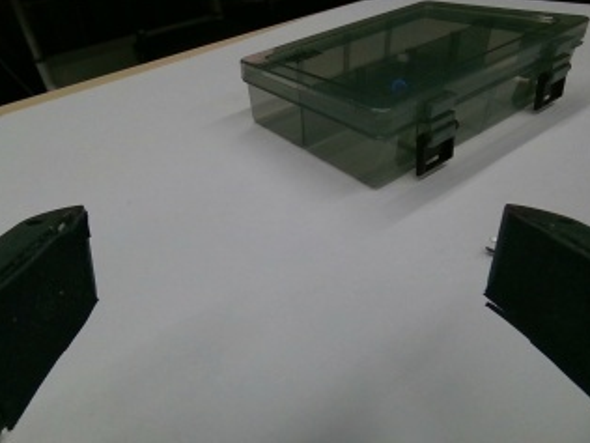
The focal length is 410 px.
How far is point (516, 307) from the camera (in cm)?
8.5
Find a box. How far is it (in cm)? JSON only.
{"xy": [387, 105], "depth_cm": 20.0}
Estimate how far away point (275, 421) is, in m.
0.133
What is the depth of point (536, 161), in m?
0.231
